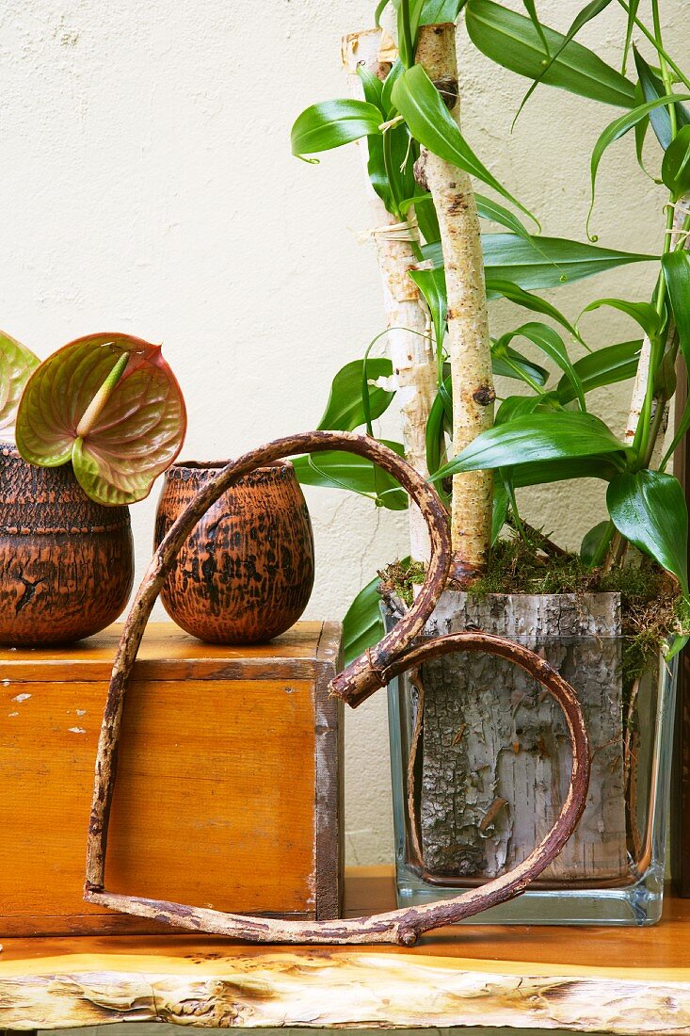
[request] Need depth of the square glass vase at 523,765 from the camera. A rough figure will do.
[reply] 93 cm
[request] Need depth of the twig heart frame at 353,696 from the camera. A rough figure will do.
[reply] 88 cm
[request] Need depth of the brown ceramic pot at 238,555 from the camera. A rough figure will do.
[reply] 94 cm
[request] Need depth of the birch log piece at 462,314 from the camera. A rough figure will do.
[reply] 93 cm
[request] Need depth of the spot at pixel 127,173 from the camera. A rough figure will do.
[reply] 122 cm
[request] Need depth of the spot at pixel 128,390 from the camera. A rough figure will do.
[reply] 95 cm
